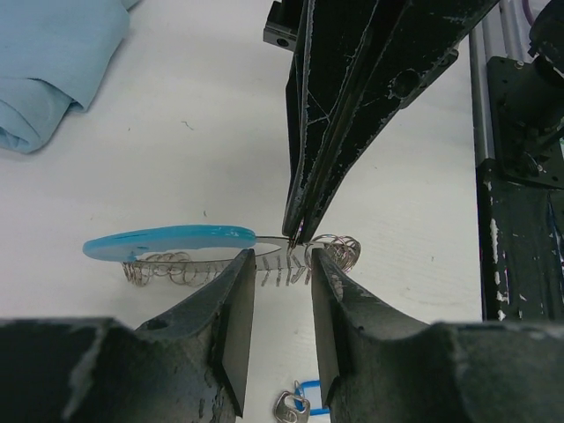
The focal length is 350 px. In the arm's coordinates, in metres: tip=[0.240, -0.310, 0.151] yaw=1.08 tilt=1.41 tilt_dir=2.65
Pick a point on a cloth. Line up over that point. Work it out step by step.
Cloth: at (59, 44)
Going straight down, the gripper lands at: (276, 324)
Offset right in the image ~ -0.220 m
Offset up in the image ~ 0.258 m
Image right, in the arm's axes = (cos(yaw), sin(yaw)) = (cos(1.08), sin(1.08)) = (0.471, 0.882)
Image up, in the arm's axes = (-sin(yaw), cos(yaw)) = (-0.882, 0.471)
Move = offset right * image right + offset up * image up = -0.220 * (0.471, 0.882) + 0.258 * (-0.882, 0.471) = (-0.331, -0.073) m
New position = tip + move = (0.240, -0.310) + (-0.331, -0.073) = (-0.091, -0.383) m
Length of the move = sqrt((-0.331)**2 + (-0.073)**2) = 0.339 m
Lined up to begin with (within 0.02 m)? 0.339 >= 0.02, so no
